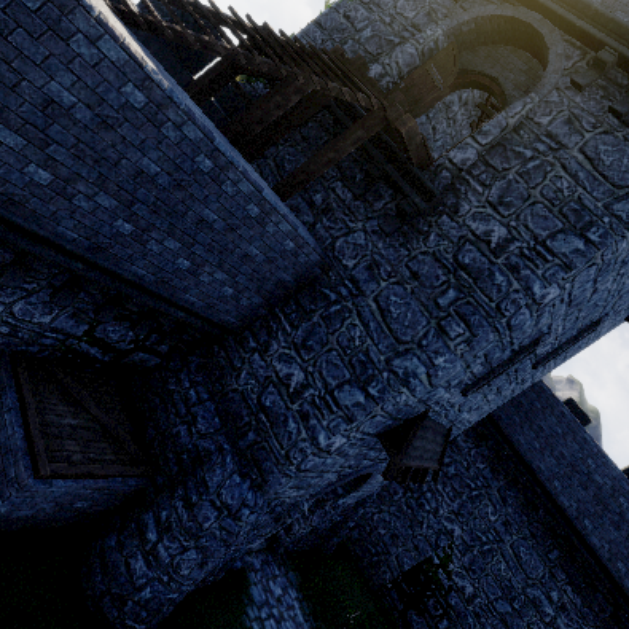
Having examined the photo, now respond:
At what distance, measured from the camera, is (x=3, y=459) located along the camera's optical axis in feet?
26.7

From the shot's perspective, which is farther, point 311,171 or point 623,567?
point 623,567

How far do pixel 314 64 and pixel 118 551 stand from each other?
940 cm

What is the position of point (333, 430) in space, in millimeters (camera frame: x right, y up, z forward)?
(348, -2188, 10282)

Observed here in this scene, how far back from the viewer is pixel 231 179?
747 centimetres

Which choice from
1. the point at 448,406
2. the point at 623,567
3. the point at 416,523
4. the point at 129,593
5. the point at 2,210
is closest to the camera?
the point at 2,210

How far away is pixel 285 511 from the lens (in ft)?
43.9

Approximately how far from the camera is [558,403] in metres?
21.3

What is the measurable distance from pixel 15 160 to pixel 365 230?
7.18 metres

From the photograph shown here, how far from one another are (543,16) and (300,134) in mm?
6074

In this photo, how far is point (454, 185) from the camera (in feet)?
34.8

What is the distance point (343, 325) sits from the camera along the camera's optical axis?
10.7 metres

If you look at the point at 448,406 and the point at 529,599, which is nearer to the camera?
the point at 448,406

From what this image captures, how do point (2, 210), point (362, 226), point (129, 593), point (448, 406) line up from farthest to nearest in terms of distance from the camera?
point (448, 406)
point (362, 226)
point (129, 593)
point (2, 210)

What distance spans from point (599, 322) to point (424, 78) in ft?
26.8

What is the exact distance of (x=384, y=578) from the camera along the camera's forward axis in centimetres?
2249

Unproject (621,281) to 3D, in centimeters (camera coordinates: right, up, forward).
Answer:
(701, 84, 1194)

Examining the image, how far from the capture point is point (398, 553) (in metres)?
22.5

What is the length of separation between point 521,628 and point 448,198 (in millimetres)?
17548

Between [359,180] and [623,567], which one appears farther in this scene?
[623,567]

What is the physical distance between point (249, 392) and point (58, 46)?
7.71 m

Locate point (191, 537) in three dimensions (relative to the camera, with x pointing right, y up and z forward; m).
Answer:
(-2.26, -3.99, 9.80)

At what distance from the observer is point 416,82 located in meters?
12.2
